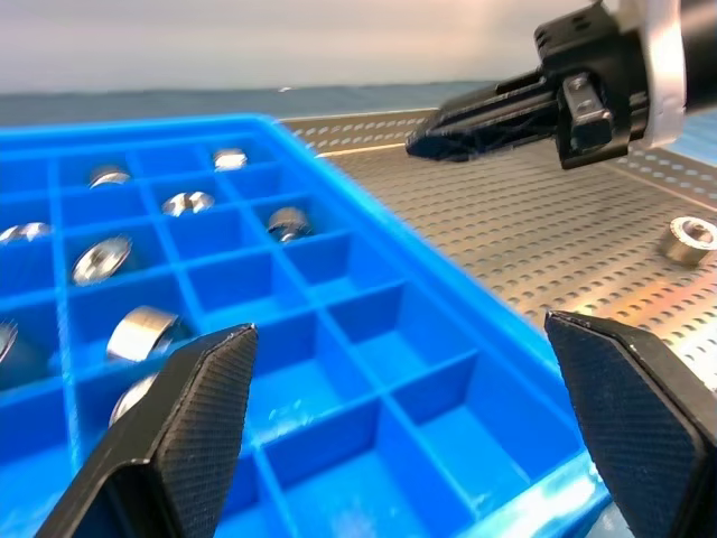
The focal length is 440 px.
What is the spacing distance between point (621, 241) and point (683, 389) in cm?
42.7

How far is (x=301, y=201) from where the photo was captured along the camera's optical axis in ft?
1.003

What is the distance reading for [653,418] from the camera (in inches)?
2.69

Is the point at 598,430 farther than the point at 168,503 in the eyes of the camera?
Yes

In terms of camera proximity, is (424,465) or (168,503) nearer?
(168,503)

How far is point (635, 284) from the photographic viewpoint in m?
0.376

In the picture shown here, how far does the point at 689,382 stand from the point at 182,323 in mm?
208

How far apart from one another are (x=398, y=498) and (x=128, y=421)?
6.29 inches

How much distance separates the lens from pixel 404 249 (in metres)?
0.238

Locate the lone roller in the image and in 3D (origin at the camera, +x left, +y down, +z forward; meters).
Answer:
(685, 240), at (-0.297, -0.030, 0.394)

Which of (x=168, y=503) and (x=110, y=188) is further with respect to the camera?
(x=110, y=188)

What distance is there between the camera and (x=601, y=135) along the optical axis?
0.563ft

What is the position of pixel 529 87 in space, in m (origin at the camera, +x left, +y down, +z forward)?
(-0.075, -0.082, 0.192)

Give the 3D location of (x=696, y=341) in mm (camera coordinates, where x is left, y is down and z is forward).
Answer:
(-249, 51, 319)

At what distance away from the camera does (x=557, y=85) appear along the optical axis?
18.2cm

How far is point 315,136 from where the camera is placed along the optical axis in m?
0.550

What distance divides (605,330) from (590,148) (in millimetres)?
123

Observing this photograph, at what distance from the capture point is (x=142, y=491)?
0.060m
